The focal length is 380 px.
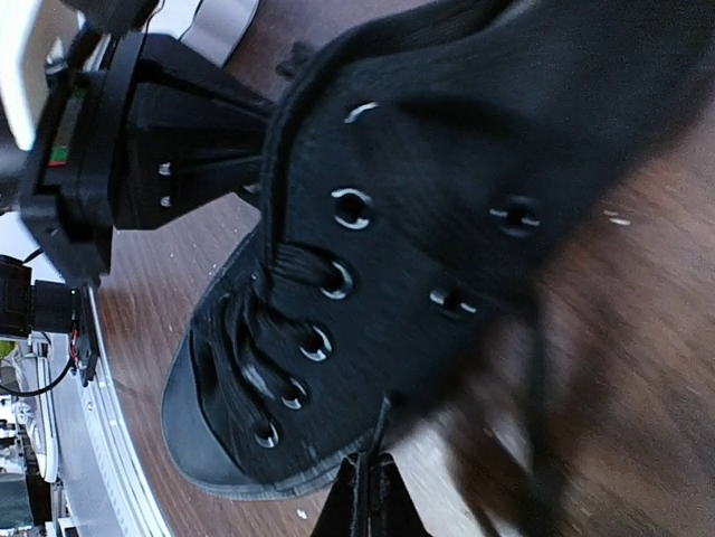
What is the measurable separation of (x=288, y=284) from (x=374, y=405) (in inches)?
1.69

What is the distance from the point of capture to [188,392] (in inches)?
4.74

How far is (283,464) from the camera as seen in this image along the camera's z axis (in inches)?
4.28

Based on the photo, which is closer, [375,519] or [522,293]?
[375,519]

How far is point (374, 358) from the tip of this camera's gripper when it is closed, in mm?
31

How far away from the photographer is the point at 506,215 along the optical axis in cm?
9.6

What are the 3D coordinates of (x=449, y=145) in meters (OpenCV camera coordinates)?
(0.023, -0.031, 0.094)

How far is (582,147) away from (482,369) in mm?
70

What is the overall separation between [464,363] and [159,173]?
117mm

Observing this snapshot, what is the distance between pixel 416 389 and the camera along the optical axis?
106 millimetres

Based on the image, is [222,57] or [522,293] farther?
[222,57]

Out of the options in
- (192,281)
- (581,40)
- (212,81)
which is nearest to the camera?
(581,40)

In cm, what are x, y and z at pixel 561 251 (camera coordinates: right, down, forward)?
(5.5, -0.4, 9.6)

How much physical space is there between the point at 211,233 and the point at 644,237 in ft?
0.66

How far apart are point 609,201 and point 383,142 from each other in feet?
0.21

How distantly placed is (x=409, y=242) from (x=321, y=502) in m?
0.11

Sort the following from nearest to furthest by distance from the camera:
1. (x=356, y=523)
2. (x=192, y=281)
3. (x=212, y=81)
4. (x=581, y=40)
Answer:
(x=356, y=523) → (x=581, y=40) → (x=212, y=81) → (x=192, y=281)

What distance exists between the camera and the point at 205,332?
4.85 inches

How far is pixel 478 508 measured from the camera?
0.10 metres

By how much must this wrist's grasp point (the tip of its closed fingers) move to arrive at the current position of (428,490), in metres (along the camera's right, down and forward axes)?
(0.020, 0.019, 0.017)

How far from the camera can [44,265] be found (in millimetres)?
457

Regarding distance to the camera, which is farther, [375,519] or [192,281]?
[192,281]

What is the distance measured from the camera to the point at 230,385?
0.12 meters

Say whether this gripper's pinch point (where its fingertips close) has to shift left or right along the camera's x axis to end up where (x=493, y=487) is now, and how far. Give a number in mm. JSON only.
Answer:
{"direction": "right", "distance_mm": 38}

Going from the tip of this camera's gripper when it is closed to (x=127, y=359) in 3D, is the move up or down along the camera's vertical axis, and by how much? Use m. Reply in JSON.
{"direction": "down", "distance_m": 0.024}

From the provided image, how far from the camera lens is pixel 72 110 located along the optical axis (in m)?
0.08

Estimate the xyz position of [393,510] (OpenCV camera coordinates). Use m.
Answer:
(0.006, 0.049, 0.065)
